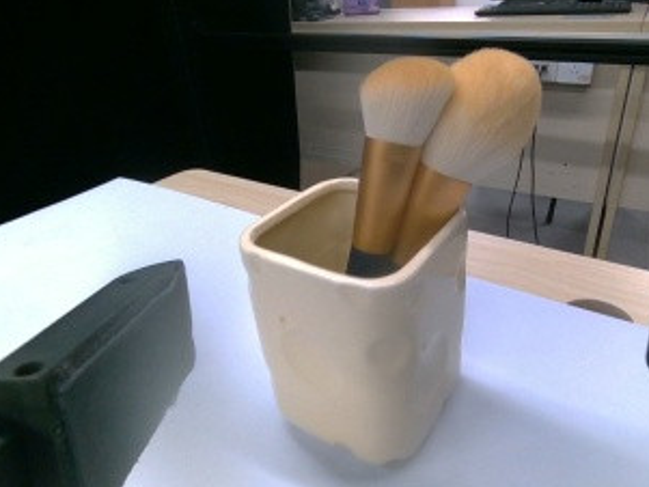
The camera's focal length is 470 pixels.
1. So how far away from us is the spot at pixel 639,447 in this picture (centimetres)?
20.6 centimetres.
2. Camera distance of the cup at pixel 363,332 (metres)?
0.173 metres.
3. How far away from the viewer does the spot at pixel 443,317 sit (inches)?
7.9 inches.
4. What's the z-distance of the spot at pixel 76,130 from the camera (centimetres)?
135.9 centimetres.
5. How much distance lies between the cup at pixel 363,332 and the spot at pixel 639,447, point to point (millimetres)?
153 millimetres.
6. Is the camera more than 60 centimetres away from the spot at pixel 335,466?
No.
